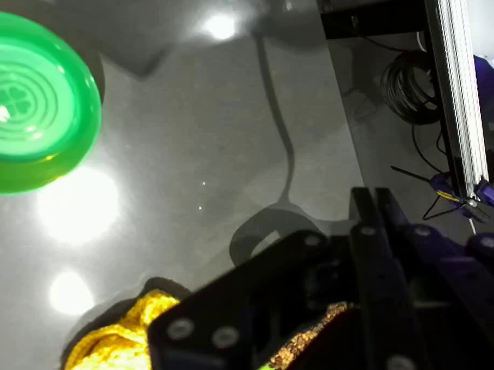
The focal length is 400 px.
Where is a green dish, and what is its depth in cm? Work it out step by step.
Location: (28, 113)
Edge pixels: (27, 19), (27, 190)
Size in pixels = 190 - 19 = 171 px
Actual size ≈ 11.9 cm
Depth = focal length · actual size / size in pixels = 400 · 11.9 / 171 = 27.8 cm
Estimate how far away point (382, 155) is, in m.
1.616
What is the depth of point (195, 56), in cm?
35.8
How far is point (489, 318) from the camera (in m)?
0.083
